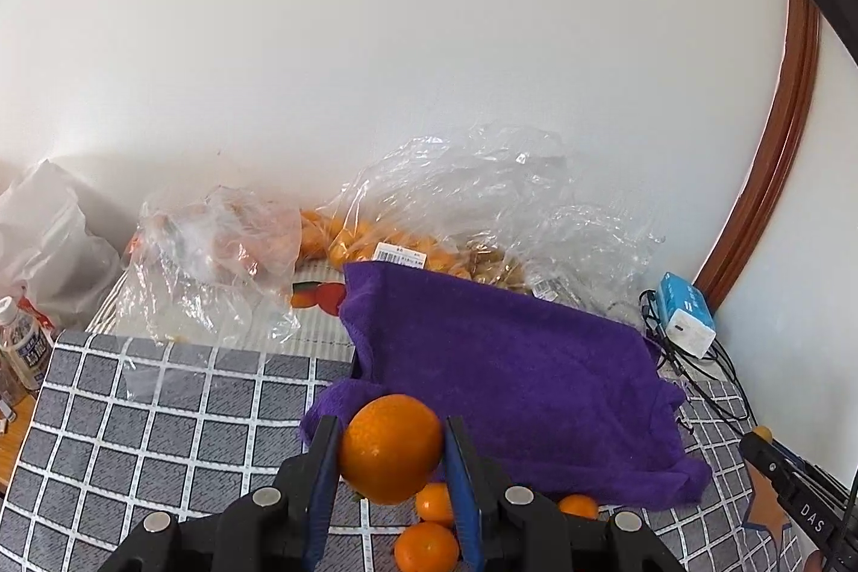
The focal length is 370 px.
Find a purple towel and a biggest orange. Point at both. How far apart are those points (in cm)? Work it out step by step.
Purple towel: at (559, 393), depth ≈ 33.6 cm
Biggest orange: at (391, 447), depth ≈ 10.1 cm
Difference across the image ≈ 16.8 cm
Depth difference = 33.6 - 10.1 = 23.5 cm
Distance = sqrt(difference across the image^2 + depth difference^2) = sqrt(16.8^2 + 23.5^2) = 28.9 cm
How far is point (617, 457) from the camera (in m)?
0.290
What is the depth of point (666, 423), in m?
0.297
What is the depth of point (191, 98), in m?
0.347
